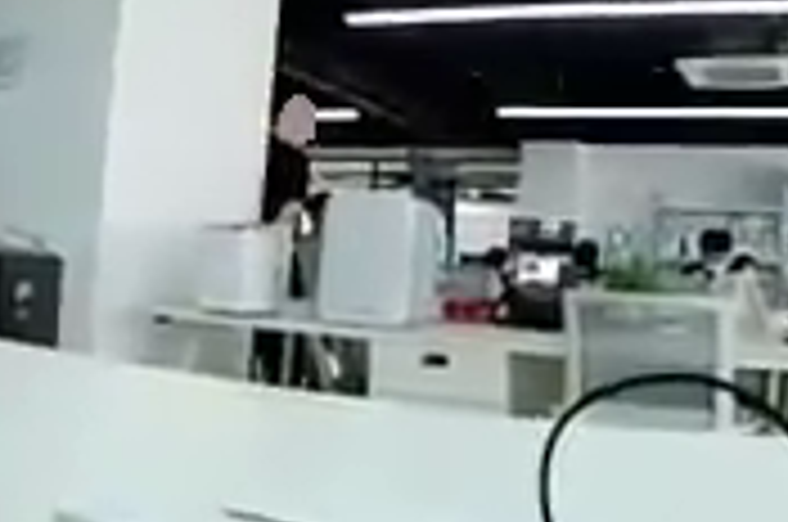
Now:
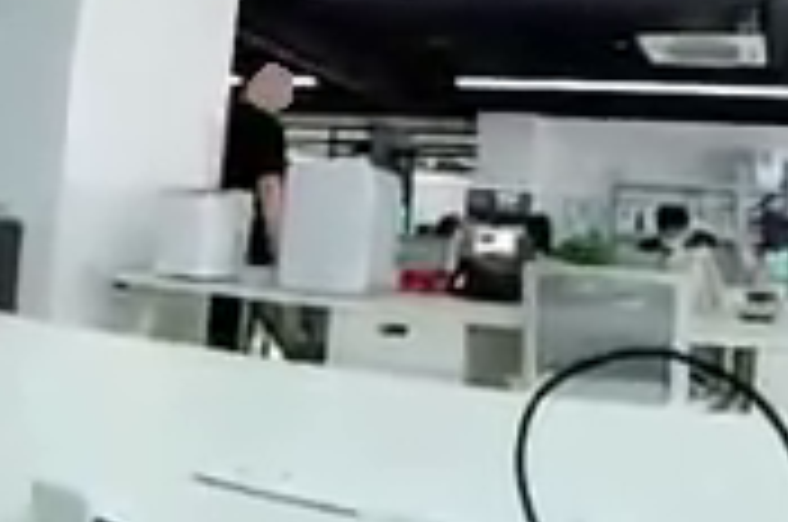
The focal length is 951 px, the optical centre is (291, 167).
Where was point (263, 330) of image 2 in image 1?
[305, 364]
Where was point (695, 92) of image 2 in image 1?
[736, 115]
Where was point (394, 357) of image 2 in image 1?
[434, 388]
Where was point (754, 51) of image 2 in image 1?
out of view
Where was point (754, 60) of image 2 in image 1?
out of view
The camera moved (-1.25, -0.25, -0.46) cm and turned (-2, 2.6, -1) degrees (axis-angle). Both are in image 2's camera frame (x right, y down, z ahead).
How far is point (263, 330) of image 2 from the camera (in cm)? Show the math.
In image 1: (305, 364)
Lens distortion: small
With the camera's turn undone = (305, 364) rotated by (2, -2.6, 1) degrees = (259, 330)
Disparity in x = 259 - 263 = -4 px, too small to triangulate
Depth: about 344.0 cm
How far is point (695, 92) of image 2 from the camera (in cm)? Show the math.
In image 1: (736, 115)
Lens distortion: too large to triangulate
Depth: about 574.1 cm
